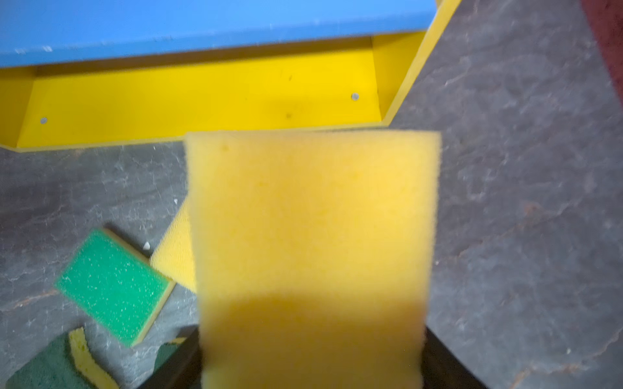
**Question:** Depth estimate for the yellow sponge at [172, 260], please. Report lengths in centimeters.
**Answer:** 23.4

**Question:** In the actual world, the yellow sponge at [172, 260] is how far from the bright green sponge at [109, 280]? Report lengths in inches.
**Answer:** 2.9

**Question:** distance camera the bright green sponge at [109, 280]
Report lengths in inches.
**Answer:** 9.3

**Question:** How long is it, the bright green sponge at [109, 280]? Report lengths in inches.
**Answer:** 4.5

